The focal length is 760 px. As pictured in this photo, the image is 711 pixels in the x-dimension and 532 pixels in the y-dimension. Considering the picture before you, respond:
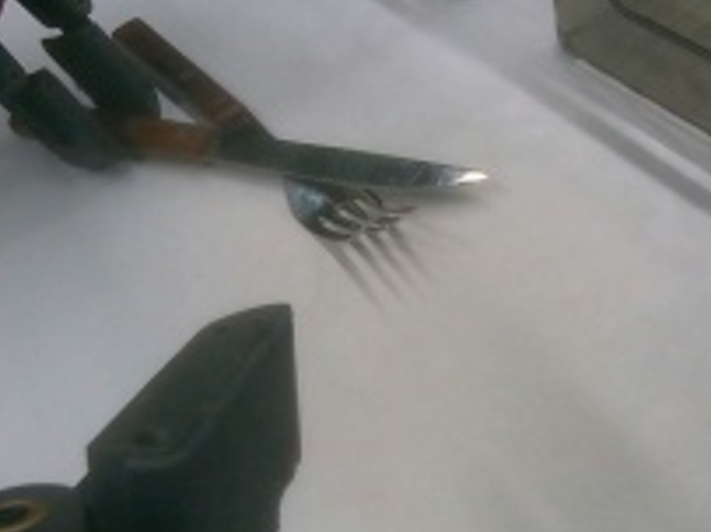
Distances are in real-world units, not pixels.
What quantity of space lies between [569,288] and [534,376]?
3.0cm

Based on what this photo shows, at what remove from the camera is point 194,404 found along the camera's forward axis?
77 mm

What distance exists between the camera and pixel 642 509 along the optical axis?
0.554 feet

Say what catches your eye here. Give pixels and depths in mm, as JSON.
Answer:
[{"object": "knife blade", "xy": [376, 159], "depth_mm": 259}, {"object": "fork tines", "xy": [351, 211], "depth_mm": 254}]

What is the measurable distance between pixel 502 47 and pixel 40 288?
0.19 metres

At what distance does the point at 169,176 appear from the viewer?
0.30m

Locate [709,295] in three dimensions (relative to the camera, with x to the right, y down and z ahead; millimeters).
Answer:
(98, 8, 199)

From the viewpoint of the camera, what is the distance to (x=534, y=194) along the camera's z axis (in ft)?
0.79

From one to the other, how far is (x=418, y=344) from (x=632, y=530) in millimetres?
78

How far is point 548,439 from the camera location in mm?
187

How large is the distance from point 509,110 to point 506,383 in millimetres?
112

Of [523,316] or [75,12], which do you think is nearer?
[523,316]

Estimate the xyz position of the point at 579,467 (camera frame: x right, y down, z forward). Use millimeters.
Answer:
(55, 50, 180)

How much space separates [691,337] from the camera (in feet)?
0.63

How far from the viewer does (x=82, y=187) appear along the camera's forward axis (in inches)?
12.00

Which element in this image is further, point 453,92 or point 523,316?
point 453,92

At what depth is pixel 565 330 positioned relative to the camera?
0.675 ft

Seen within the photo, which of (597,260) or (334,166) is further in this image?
(334,166)
